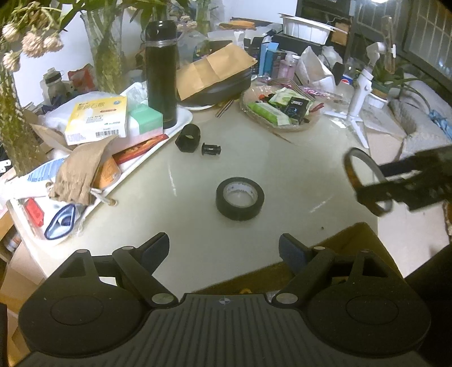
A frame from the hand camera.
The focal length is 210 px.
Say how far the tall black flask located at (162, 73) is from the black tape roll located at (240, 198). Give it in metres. ~0.288 m
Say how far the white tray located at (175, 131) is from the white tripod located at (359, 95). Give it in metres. ~0.524 m
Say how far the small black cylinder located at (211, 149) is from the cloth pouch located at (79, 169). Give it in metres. ~0.237 m
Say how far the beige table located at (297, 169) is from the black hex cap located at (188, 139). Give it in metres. ~0.219 m
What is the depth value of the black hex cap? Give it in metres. ~0.385 m
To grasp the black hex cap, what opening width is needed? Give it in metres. ~0.043 m
